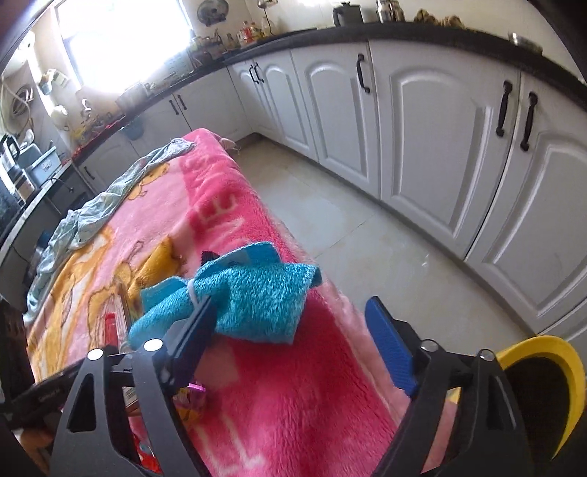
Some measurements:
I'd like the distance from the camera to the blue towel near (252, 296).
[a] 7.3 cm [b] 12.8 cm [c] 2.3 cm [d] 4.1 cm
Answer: b
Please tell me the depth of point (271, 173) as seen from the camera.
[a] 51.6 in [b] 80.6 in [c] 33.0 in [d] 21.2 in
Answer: a
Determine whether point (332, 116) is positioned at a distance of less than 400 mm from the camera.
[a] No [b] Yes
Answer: a
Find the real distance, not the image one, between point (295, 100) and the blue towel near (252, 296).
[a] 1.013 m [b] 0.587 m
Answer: a
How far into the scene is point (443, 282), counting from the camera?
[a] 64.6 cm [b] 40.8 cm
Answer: a
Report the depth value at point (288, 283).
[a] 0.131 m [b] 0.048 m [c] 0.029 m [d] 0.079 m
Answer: a
